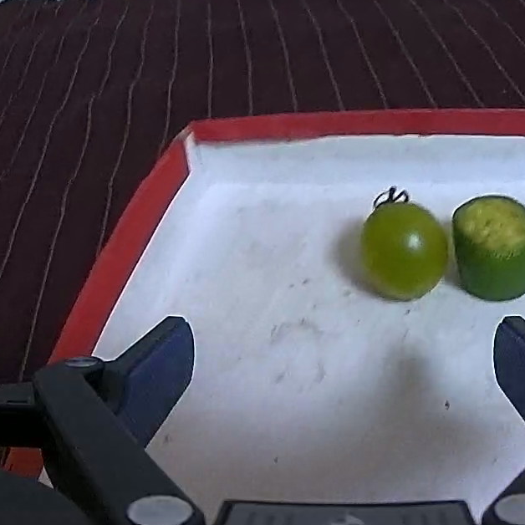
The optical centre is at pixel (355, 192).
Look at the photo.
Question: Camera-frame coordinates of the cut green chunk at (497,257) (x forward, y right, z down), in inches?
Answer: (8.1, 2.0, 1.1)

